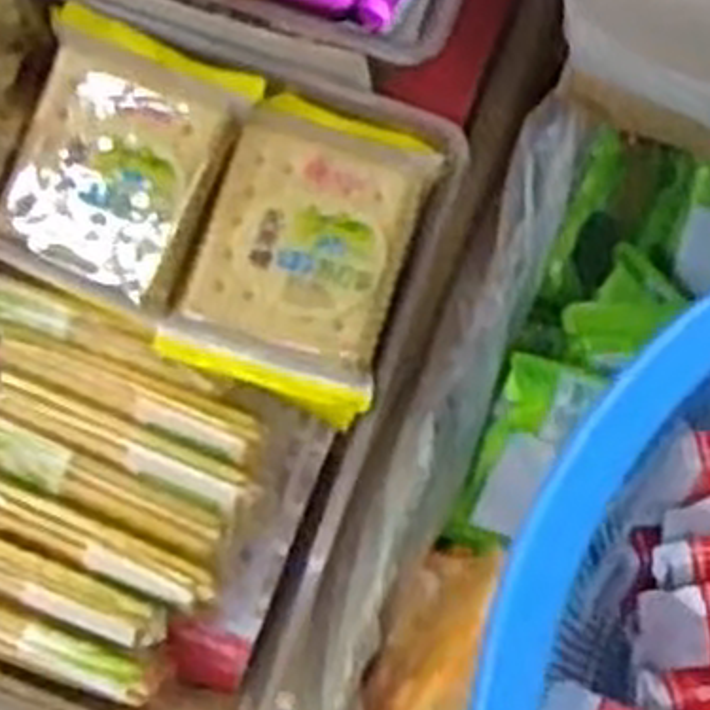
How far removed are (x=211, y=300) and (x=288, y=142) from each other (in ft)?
0.209

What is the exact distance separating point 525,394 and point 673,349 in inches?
4.47

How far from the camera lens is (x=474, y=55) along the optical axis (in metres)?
0.592

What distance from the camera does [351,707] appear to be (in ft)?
1.784

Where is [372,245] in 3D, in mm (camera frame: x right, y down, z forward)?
(6, -39, 530)

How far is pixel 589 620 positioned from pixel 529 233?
134 millimetres

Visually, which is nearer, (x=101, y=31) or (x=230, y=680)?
(x=101, y=31)

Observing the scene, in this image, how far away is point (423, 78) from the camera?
585 millimetres

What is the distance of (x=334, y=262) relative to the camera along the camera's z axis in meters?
0.529

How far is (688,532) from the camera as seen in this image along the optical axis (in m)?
0.490

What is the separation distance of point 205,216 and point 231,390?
6.3 centimetres

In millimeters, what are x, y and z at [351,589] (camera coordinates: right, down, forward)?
(-2, 83, 546)

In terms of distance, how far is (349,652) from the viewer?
0.540 metres

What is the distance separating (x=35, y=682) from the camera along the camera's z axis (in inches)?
21.11

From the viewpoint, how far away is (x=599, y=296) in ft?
1.883

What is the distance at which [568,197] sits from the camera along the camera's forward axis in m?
0.545

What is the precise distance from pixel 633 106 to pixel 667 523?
137mm

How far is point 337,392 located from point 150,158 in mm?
106

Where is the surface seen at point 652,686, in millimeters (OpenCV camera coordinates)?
(94, 105, 499)

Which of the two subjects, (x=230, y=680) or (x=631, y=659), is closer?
(x=631, y=659)
